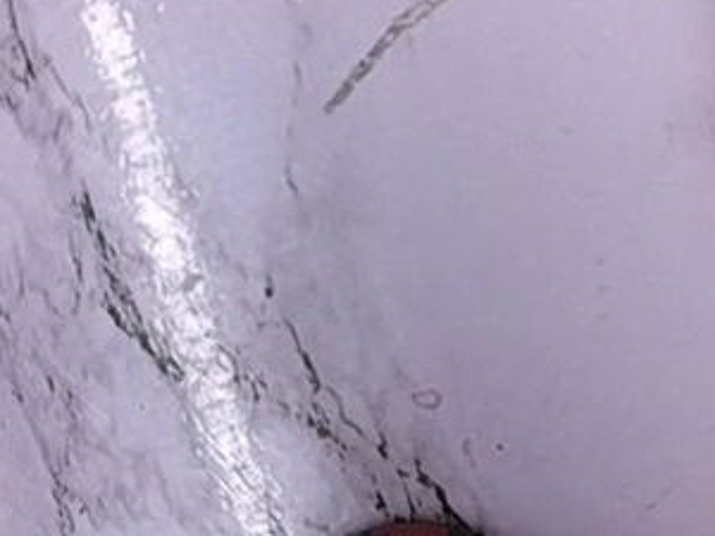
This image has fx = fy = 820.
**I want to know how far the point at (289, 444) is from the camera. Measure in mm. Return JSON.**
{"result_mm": 113}

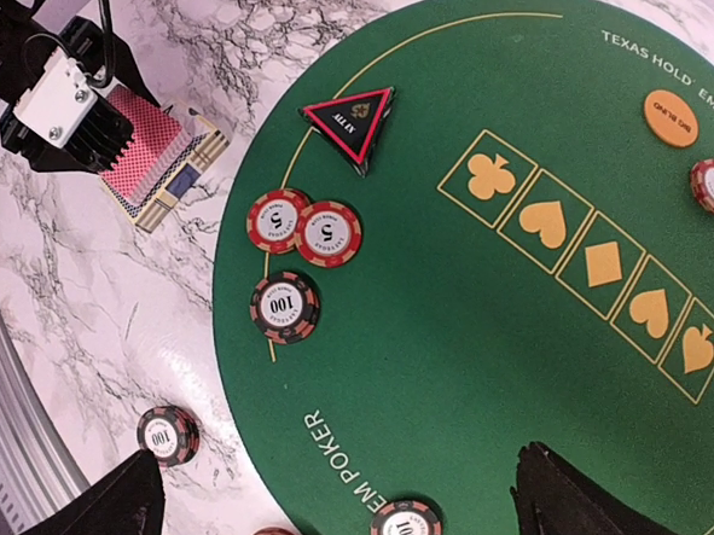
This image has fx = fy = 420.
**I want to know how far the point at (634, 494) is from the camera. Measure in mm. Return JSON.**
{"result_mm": 190}

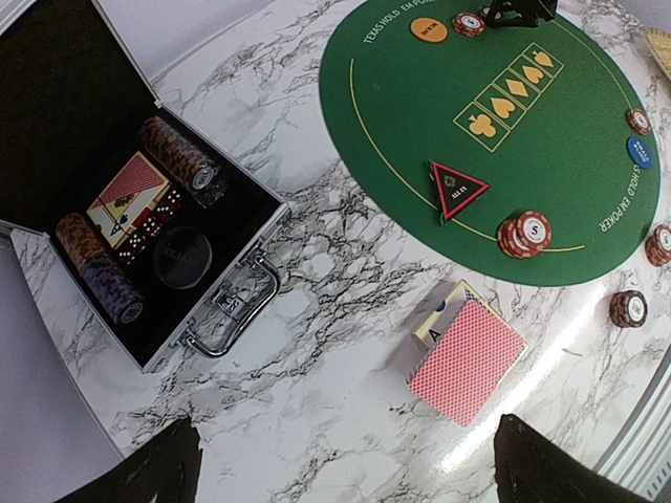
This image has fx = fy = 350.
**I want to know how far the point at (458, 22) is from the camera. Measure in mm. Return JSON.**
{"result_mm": 385}

